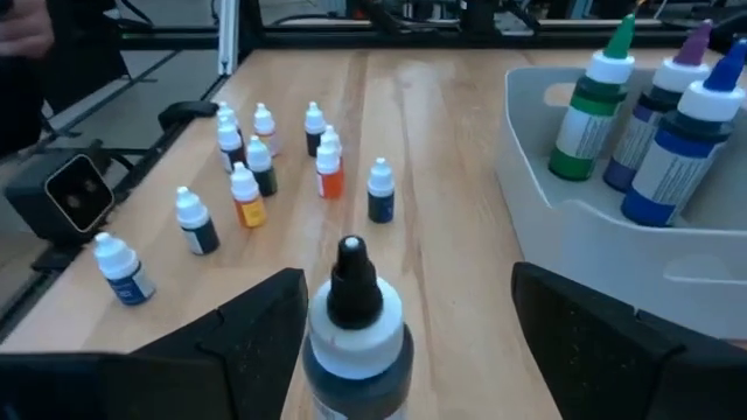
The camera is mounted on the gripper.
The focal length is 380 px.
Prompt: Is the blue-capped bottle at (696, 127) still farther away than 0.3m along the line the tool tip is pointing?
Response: no

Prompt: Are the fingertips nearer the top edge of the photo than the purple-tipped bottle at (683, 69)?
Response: No.

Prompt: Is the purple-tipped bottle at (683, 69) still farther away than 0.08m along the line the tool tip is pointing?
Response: yes

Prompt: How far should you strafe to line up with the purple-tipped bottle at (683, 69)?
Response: Maybe 0.184m to the right.

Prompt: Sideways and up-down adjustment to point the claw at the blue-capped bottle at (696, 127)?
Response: Approximately 0.177m to the right and 0.025m up.

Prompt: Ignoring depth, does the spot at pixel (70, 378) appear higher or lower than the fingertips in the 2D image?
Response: The spot at pixel (70, 378) is lower in the 2D image.

